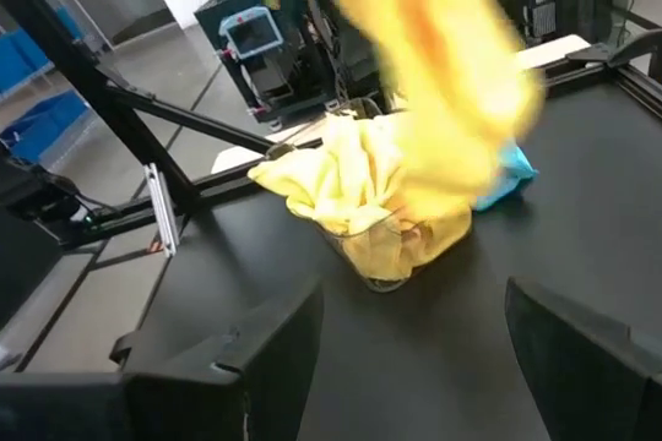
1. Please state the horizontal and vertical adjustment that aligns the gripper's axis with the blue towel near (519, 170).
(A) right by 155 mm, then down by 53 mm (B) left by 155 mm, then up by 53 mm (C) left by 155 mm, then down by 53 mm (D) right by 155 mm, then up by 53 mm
A
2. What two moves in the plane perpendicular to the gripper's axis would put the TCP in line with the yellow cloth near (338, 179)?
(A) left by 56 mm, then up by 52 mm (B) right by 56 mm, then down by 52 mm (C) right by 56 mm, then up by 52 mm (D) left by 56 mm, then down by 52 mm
D
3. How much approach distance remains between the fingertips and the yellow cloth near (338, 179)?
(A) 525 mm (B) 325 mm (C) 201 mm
B
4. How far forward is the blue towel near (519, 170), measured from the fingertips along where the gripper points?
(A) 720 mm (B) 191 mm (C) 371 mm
C
